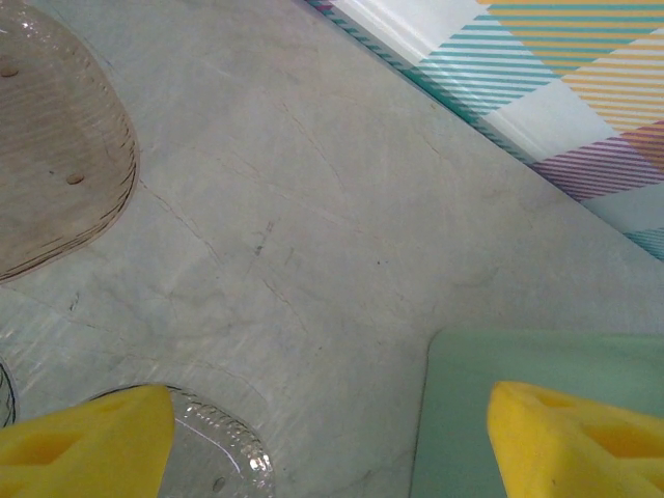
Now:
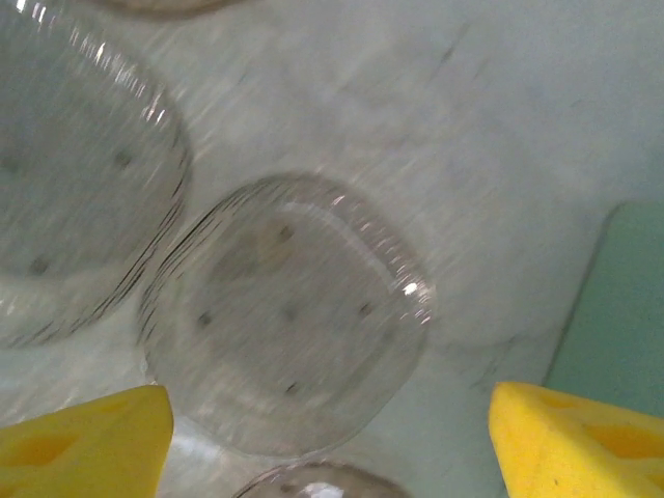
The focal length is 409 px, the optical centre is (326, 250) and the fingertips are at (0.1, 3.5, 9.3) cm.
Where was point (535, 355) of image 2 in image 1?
[393, 482]
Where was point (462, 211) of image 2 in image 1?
[296, 371]
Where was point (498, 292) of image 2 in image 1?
[344, 434]
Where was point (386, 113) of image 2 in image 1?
[211, 307]
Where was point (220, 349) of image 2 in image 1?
out of view
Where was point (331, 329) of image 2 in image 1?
out of view
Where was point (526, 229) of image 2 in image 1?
[359, 373]
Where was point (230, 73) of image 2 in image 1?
[59, 305]
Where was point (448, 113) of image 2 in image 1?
[268, 295]
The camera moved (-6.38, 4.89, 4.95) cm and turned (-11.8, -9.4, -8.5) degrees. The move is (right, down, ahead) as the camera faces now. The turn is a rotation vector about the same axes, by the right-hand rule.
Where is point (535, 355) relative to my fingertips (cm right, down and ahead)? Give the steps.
In image 1: (393, 482)
Lens distortion: small
Without the rotation = (393, 482) rotated by (11.8, 9.4, 8.5) degrees = (427, 398)
Disparity in x = 427 - 535 = -108 px
Pixels from centre = 427 - 326 = 101 px
Depth = (focal length · move right - pixels from centre · move ahead) / disparity = (409 · (-6.38) - 101 · 4.95) / (-108) = (-2609.42 - 499.95) / (-108) = -3109.37 / (-108) = 28.8 cm
Right of the camera ≈ 14.9 cm
Down from the camera ≈ 7.5 cm
Offset = (right, down, depth) - fingertips = (14.9, 7.5, 28.8) - (0.1, 3.5, 9.3) = (14.8, 4.0, 19.5) cm
Between the fingers? no
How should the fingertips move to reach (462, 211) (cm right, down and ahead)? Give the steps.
In image 1: (296, 371)
Lens distortion: small
Without the rotation = (296, 371) rotated by (11.8, 9.4, 8.5) degrees = (352, 283)
Disparity in x = 352 - 462 = -110 px
Pixels from centre = 352 - 326 = 26 px
Depth = (focal length · move right - pixels from centre · move ahead) / disparity = (409 · (-6.38) - 26 · 4.95) / (-110) = (-2609.42 - 128.7) / (-110) = -2738.12 / (-110) = 24.9 cm
Right of the camera = (x - centre x) · depth / focal length = (462 - 326) · 24.9 / 409 = 8.3 cm
Down from the camera = (y - centre y) · depth / focal length = (211 - 250) · 24.9 / 409 = -2.4 cm
Offset = (right, down, depth) - fingertips = (8.3, -2.4, 24.9) - (0.1, 3.5, 9.3) = (8.2, -5.9, 15.6) cm
Between the fingers? no
